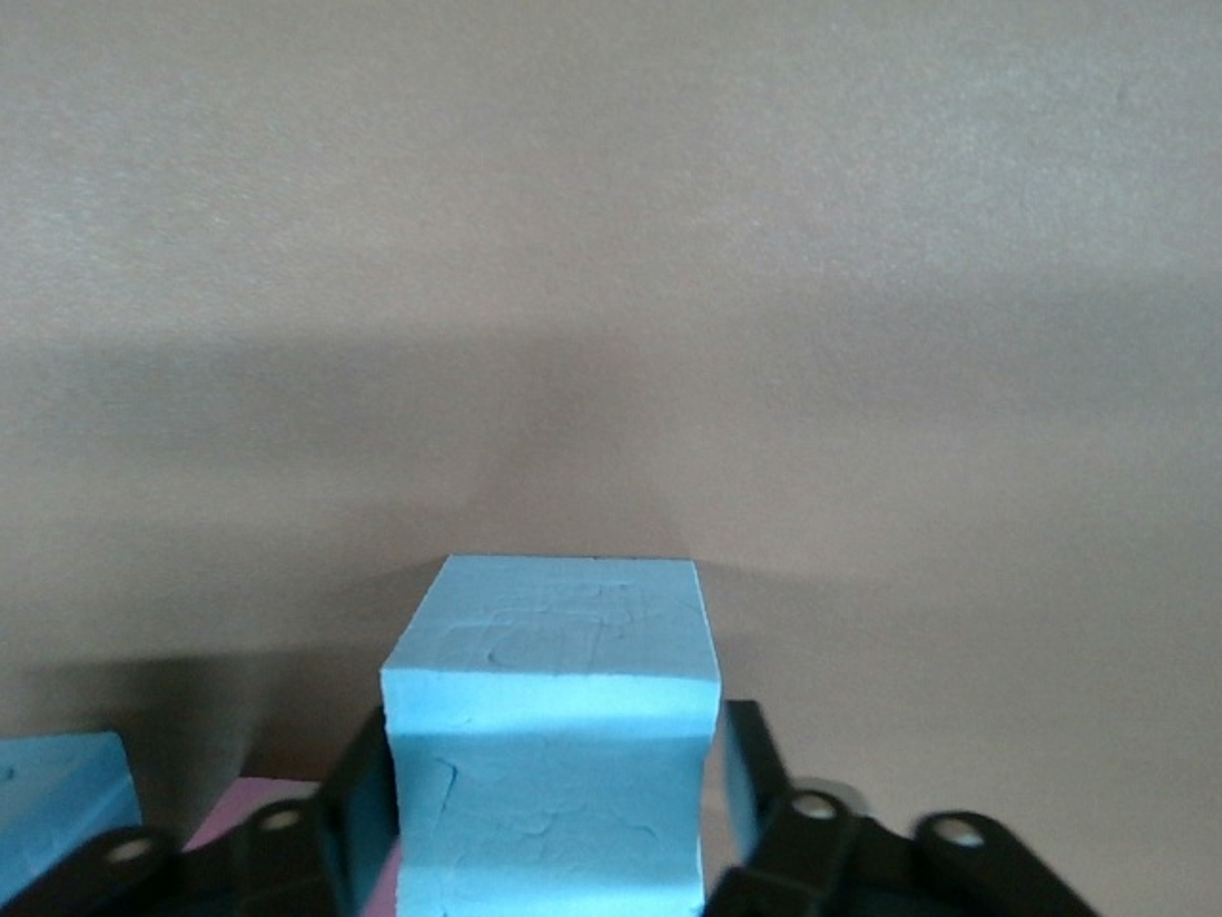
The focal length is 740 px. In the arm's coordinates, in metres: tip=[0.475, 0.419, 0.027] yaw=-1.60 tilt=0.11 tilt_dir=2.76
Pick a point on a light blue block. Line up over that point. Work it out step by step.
Light blue block: at (554, 682)
Spot straight below the gripper: (567, 730)
Error right in the image ≈ 0.001 m
Error up in the image ≈ 0.026 m
Image right, in the arm's axes = (cos(yaw), sin(yaw)) = (cos(-1.60), sin(-1.60)) = (-0.029, -1.000)
Image up, in the arm's axes = (-sin(yaw), cos(yaw)) = (1.000, -0.029)
Move = error right × image right + error up × image up = 0.001 × (-0.029, -1.000) + 0.026 × (1.000, -0.029) = (0.026, -0.002) m
Goal = tip + move = (0.475, 0.419) + (0.026, -0.002) = (0.501, 0.417) m
Distance to move = √(0.026² + (-0.002)²) = 0.026 m
Lined up already (within 0.02 m)? 0.026 ≥ 0.02, so no
